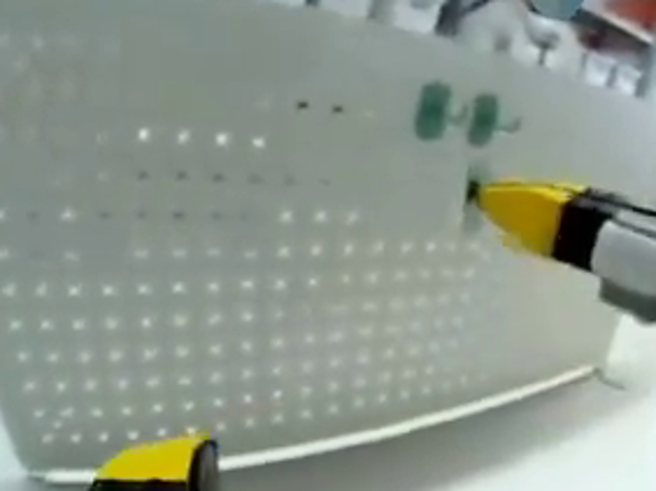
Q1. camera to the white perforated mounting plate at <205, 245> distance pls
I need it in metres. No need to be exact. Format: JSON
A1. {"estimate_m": 0.34}

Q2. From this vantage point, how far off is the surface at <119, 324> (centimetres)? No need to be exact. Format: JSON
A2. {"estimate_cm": 33}

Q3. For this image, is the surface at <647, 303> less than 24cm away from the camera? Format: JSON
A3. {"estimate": true}

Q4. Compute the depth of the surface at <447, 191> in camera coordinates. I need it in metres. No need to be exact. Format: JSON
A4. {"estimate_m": 0.39}

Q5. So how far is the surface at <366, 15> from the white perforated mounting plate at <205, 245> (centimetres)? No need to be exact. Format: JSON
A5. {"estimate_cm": 215}

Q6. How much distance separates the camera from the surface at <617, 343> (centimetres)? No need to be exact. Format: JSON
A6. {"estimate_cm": 67}

